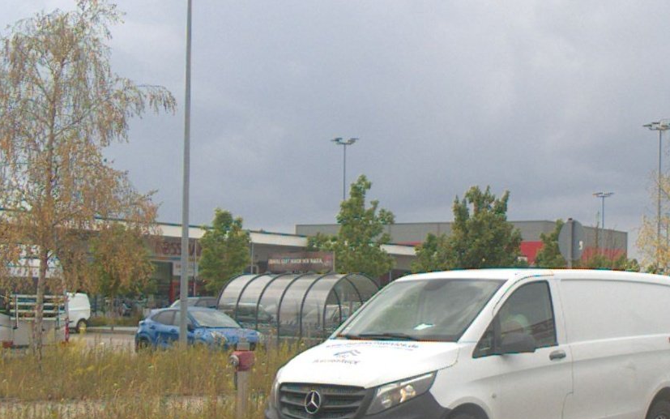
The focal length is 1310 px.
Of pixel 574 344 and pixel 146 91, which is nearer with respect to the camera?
pixel 574 344

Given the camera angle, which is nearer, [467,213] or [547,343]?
[547,343]

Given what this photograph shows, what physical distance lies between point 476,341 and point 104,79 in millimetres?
11068

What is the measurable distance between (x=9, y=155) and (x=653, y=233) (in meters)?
18.4

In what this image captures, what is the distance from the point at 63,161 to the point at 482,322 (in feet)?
28.8

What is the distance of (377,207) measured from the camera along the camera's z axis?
5304 cm

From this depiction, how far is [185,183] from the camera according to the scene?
30334mm

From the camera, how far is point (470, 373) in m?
10.9

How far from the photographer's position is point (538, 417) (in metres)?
11.5

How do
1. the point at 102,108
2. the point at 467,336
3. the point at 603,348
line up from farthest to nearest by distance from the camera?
1. the point at 102,108
2. the point at 603,348
3. the point at 467,336

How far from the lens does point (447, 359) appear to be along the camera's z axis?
11.1 metres

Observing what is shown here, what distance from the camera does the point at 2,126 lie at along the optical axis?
20.2 metres

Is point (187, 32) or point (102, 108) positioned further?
point (187, 32)

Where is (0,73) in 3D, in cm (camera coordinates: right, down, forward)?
(-531, -204, 2113)

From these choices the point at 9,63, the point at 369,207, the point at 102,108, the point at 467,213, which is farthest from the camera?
the point at 369,207

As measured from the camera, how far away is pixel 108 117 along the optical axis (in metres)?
20.6

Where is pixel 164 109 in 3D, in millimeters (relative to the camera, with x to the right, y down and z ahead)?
(-2720, -1524, 21204)

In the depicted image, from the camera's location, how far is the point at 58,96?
2051 cm

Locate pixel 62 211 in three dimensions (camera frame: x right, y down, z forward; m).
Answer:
(-4.13, 0.04, 20.09)

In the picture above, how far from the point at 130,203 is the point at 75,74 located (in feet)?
6.86

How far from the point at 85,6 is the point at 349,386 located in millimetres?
11616

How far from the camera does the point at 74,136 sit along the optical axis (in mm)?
21989

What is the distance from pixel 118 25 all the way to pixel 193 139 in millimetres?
9139
